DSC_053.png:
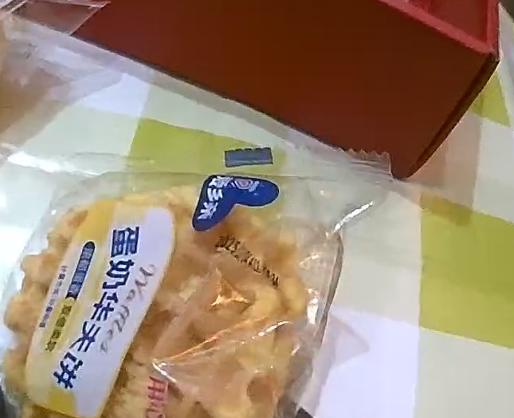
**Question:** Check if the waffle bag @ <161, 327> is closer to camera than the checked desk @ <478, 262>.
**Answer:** yes

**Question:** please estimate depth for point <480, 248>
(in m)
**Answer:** around 0.220 m

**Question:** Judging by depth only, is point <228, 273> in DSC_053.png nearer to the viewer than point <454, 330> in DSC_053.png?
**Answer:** yes

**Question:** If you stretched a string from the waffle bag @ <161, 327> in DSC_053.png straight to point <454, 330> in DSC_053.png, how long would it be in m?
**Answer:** around 0.120 m

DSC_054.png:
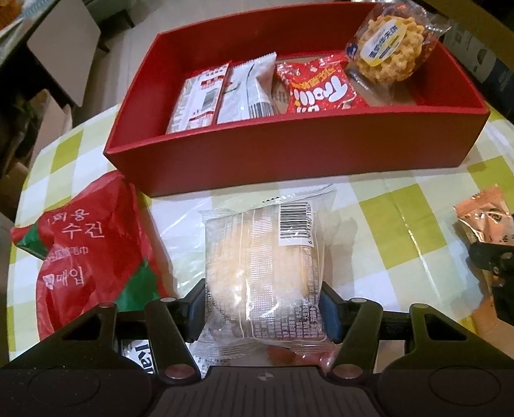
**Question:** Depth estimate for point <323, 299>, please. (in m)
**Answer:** around 0.115 m

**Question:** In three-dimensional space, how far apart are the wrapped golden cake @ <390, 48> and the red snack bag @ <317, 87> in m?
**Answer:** around 0.080 m

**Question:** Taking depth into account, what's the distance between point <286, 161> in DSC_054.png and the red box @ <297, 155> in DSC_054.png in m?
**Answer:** around 0.011 m

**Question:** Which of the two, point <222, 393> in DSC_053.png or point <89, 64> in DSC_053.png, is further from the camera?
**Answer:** point <89, 64> in DSC_053.png

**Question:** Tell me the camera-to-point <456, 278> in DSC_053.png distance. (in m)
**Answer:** around 0.210 m

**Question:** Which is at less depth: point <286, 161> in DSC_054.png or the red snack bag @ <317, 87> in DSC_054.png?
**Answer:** point <286, 161> in DSC_054.png

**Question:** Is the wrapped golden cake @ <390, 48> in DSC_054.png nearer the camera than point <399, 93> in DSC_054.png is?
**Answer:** yes

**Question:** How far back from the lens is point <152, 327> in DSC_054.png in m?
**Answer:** around 0.079 m

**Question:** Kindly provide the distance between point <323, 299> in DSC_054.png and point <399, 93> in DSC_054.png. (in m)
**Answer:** around 0.233 m

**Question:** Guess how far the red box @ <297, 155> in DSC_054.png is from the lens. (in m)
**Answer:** around 0.195 m

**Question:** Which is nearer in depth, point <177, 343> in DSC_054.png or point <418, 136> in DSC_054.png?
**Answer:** point <177, 343> in DSC_054.png

